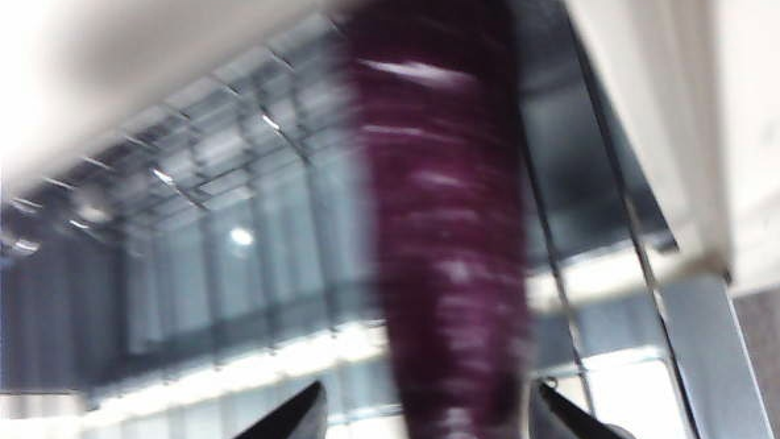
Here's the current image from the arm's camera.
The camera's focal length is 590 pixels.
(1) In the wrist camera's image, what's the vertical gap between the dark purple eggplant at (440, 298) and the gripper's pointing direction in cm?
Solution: 2.5 cm up.
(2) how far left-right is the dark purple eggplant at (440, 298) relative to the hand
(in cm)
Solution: That's 0.2 cm right.
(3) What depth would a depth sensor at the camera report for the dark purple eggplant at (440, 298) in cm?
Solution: Around 12.1 cm.
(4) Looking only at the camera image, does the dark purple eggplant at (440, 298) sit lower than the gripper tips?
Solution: No.
